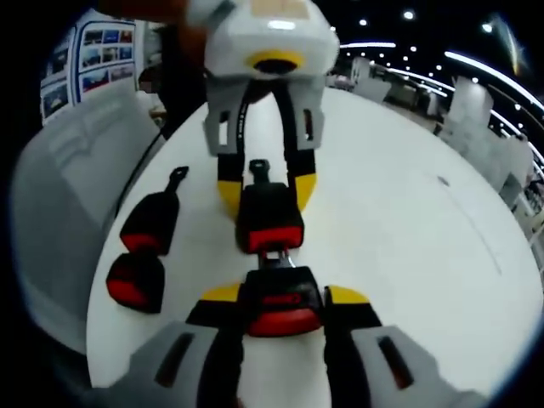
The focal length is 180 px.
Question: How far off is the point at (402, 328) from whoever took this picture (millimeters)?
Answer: 99

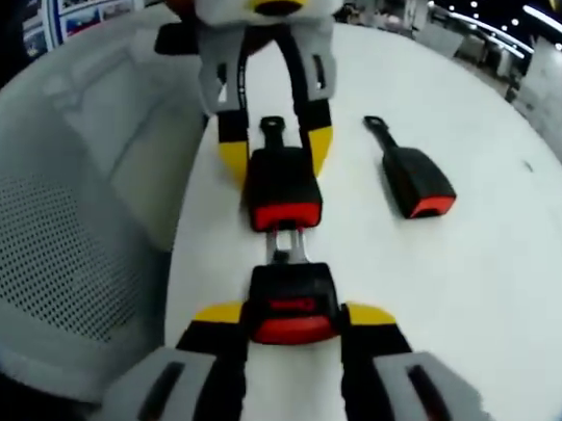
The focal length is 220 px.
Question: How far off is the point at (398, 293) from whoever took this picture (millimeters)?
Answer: 128

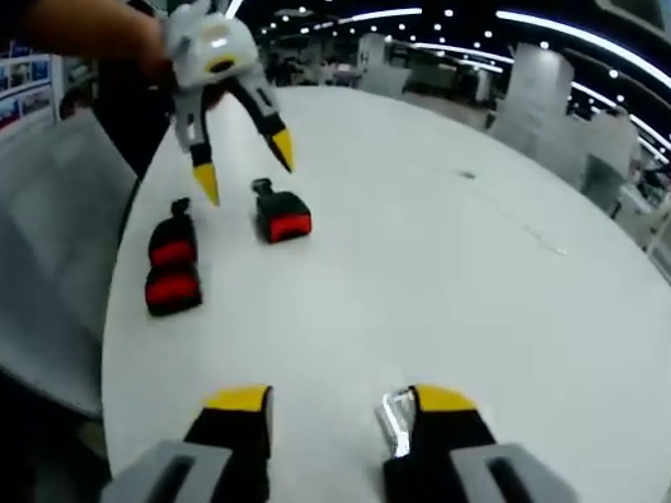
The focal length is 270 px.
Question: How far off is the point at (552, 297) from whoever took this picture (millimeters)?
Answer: 248

